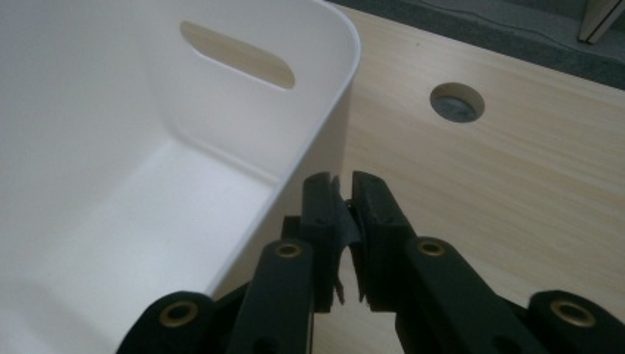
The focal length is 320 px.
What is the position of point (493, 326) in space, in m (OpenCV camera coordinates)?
(0.029, 0.024, 0.050)

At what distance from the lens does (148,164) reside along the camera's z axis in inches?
10.37

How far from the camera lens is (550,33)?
1.203m

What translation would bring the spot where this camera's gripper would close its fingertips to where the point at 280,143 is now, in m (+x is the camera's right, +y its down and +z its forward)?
(-0.032, -0.031, 0.123)

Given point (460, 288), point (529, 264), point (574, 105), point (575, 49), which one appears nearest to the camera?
point (460, 288)

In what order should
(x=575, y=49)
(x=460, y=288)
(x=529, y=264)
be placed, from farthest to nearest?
(x=575, y=49) > (x=529, y=264) > (x=460, y=288)

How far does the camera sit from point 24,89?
185 mm

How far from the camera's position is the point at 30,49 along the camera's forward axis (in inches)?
7.08

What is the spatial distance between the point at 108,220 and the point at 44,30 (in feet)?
0.430

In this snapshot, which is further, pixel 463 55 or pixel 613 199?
pixel 463 55

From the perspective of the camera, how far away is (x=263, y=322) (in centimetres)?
5.1

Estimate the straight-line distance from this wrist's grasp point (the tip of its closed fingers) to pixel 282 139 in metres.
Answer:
0.128

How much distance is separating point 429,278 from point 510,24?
1525 millimetres

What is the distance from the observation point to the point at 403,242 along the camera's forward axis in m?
0.075

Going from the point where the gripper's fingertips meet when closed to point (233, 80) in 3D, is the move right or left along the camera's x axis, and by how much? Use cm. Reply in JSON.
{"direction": "left", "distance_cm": 6.3}

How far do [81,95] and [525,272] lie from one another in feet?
1.061

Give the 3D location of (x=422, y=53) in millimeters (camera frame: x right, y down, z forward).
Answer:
(114, -127, 329)

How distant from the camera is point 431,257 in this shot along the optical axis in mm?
67

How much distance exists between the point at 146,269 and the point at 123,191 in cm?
7.0

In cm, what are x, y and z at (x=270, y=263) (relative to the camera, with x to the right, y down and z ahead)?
(-0.8, 1.7, 6.5)

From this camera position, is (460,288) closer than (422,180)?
Yes

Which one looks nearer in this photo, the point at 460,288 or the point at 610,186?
the point at 460,288

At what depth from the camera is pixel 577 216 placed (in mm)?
237

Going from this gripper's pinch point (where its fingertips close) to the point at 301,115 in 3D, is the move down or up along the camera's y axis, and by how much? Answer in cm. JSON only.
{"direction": "up", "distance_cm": 4.6}

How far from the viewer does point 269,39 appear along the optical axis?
181 mm

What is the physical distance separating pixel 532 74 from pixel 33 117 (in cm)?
40.7

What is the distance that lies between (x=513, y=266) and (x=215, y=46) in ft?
1.122
